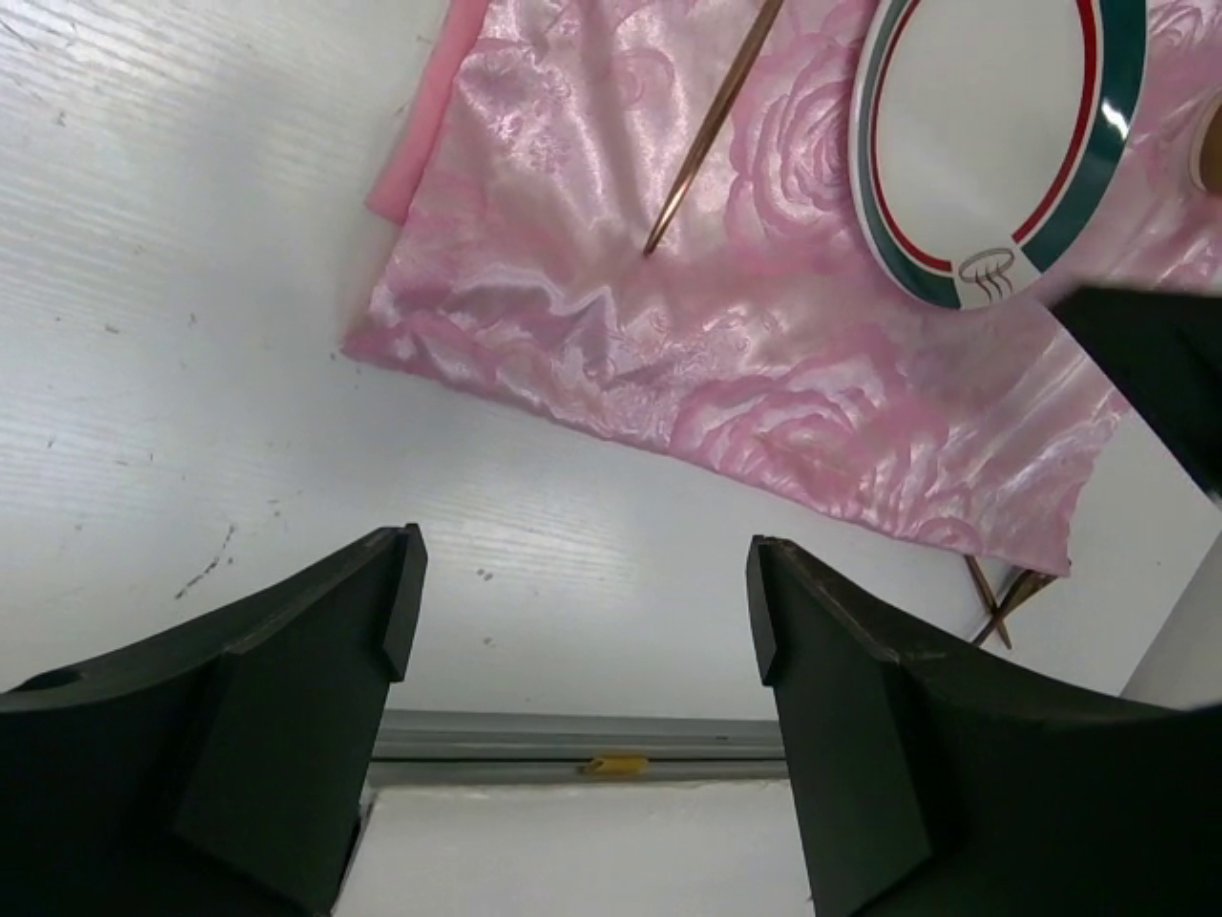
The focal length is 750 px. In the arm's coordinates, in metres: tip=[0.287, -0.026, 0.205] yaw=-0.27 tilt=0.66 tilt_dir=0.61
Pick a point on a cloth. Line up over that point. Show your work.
Cloth: at (757, 354)
Going straight down, the gripper lands at: (398, 348)
Gap right in the image ~ 0.174 m
Gap up in the image ~ -0.020 m
Image right, in the arm's axes = (cos(yaw), sin(yaw)) = (cos(-0.27), sin(-0.27)) = (0.964, -0.267)
Image up, in the arm's axes = (-sin(yaw), cos(yaw)) = (0.267, 0.964)
Move = gap right * image right + gap up * image up = 0.174 * (0.964, -0.267) + (-0.020) * (0.267, 0.964) = (0.162, -0.066) m
Target = tip + move = (0.287, -0.026) + (0.162, -0.066) = (0.449, -0.092) m
Distance to move = sqrt(0.162**2 + (-0.066)**2) = 0.175 m
Already lined up (within 0.02 m)? 0.175 >= 0.02, so no
